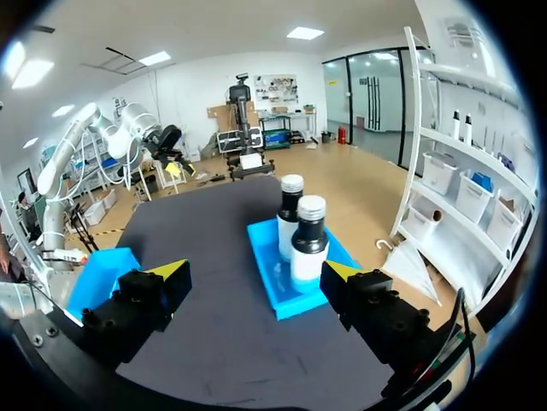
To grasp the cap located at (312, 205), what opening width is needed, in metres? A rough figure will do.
Approx. 0.04 metres
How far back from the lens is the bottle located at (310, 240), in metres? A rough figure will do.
Approx. 0.26 metres
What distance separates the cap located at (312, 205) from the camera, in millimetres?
Approx. 245 millimetres
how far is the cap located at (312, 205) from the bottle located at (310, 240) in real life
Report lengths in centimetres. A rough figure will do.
Approx. 5 centimetres
